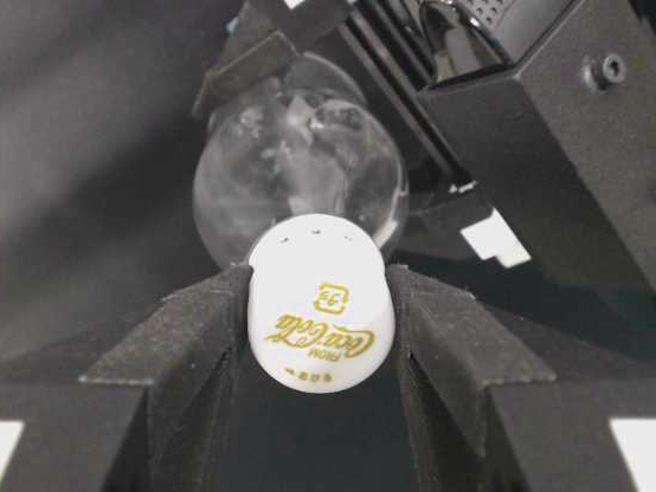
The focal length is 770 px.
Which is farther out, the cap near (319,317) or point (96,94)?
Point (96,94)
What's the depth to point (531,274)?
37.8 cm
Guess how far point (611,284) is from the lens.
16.7 cm
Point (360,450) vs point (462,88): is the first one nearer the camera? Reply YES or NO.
NO
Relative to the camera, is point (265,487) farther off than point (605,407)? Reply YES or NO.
YES
